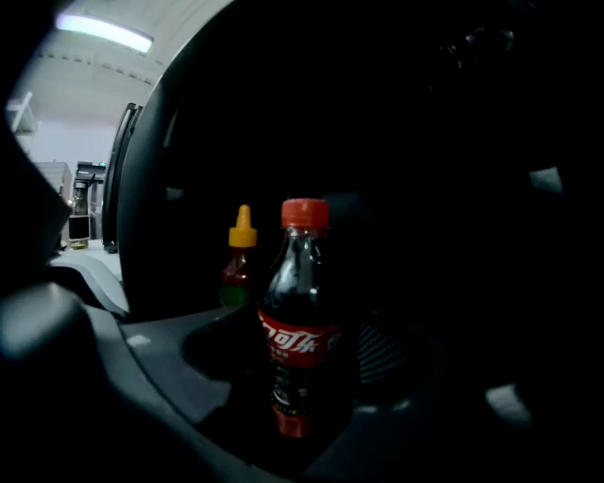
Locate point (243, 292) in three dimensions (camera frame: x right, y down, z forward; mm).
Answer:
(-59, 57, 130)

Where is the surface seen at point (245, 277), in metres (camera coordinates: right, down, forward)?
(-0.057, 0.042, 0.133)

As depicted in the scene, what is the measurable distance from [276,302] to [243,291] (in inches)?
3.20

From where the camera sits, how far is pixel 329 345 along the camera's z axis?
0.222 ft

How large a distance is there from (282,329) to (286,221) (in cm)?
5.7

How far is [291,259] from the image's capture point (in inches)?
2.87

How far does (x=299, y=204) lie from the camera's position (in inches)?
2.90

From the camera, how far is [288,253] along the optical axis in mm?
75

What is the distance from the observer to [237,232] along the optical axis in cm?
13.7

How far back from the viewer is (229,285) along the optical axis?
5.09 inches

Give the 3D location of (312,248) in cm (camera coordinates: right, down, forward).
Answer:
(0.5, 0.6, 7.3)

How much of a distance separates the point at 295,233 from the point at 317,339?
5.7 centimetres

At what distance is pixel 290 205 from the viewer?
0.248 feet

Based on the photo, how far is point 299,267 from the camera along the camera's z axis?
7.0 centimetres

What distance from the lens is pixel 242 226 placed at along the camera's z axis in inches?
5.56
